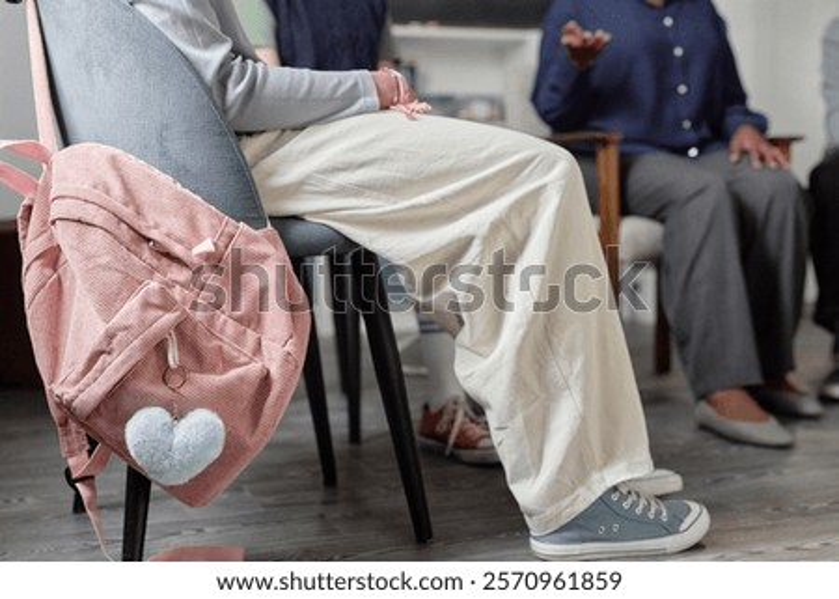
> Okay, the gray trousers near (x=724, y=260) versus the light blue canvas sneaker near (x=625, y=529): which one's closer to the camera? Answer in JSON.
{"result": "light blue canvas sneaker"}
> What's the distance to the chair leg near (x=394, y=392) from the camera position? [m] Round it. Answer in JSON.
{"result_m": 2.29}
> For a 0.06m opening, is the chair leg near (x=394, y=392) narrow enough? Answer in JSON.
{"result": true}
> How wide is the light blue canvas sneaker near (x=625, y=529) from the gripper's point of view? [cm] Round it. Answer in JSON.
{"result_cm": 10}
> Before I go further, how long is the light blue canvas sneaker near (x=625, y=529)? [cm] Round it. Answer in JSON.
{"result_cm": 25}
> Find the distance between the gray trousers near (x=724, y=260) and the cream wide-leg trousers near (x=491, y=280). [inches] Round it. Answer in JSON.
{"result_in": 32}
